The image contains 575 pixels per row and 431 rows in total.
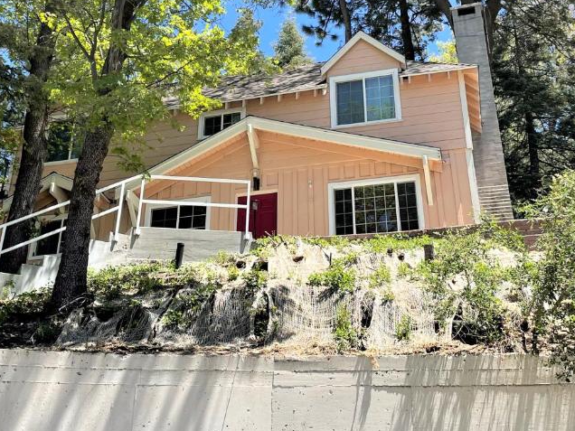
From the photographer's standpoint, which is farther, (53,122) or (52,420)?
(53,122)

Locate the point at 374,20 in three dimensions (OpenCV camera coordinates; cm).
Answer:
(385, -870, 2749)

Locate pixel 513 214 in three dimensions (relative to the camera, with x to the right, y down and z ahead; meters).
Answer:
(6.94, -0.05, 19.70)

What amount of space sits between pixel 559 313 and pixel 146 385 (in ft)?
13.3

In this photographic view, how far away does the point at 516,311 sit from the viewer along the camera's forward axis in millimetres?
6650

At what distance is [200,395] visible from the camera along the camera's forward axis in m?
6.18

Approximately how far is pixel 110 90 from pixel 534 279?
5.69m

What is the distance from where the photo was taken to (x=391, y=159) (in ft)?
45.4

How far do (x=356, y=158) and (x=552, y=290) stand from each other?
8314 millimetres

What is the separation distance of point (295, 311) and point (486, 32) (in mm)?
16996

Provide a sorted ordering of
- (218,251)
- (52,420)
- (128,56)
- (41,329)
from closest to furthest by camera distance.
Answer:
(52,420) < (41,329) < (128,56) < (218,251)

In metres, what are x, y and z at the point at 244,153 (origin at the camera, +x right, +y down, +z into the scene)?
(-1.05, -1.52, 14.87)

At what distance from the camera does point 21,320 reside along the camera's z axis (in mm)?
7546

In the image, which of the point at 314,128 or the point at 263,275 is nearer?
the point at 263,275

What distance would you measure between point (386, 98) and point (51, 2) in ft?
29.3

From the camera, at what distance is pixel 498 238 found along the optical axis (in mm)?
6877

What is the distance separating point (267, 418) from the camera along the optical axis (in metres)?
6.08

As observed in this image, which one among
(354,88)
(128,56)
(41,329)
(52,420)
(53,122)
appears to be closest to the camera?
(52,420)

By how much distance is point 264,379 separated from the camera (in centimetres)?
626

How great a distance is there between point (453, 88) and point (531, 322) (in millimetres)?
9716

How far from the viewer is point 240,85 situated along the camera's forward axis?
58.6 feet

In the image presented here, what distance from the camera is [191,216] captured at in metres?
15.1
